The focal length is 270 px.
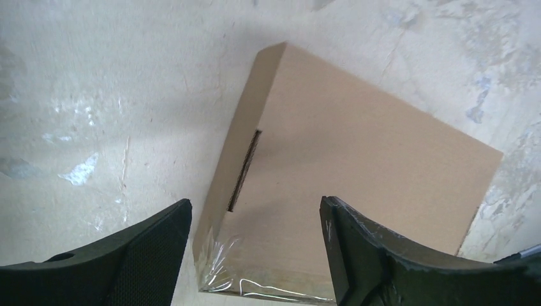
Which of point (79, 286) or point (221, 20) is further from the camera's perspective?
point (221, 20)

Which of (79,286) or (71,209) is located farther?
(71,209)

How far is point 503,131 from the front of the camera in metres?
0.365

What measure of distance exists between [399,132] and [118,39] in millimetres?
224

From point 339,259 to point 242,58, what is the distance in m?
0.174

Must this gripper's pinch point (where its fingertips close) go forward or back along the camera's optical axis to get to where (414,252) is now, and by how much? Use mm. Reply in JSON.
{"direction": "back", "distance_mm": 72}

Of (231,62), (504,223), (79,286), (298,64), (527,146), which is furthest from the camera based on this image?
(504,223)

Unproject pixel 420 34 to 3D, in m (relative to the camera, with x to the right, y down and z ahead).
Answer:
(0.152, -0.125, 0.282)

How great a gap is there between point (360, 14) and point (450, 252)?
25.5 centimetres

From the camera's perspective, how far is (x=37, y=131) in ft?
0.629

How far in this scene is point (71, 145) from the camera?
0.659 feet

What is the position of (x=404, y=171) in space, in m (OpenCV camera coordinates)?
(0.110, 0.014, 0.233)

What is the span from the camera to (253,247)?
0.201 m

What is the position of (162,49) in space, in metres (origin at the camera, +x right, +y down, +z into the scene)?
(-0.085, -0.080, 0.206)

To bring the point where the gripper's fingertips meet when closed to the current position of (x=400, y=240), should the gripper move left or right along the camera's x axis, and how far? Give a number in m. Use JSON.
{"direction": "right", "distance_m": 0.049}

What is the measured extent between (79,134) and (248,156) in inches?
5.10

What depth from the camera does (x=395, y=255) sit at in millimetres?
72

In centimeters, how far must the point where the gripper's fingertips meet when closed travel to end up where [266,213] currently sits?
5.3

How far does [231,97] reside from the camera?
0.762 feet

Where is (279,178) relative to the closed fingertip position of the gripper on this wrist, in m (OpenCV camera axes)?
(0.011, -0.008, 0.046)

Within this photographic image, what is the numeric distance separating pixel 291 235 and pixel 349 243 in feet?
0.341

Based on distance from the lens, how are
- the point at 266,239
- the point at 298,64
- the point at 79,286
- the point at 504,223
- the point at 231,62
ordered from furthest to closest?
the point at 504,223
the point at 231,62
the point at 266,239
the point at 298,64
the point at 79,286

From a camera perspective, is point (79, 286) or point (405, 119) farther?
point (405, 119)

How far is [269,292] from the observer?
21.5cm

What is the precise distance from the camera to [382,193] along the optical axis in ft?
0.754

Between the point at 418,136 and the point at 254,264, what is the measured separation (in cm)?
16.9

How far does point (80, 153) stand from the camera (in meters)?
0.204
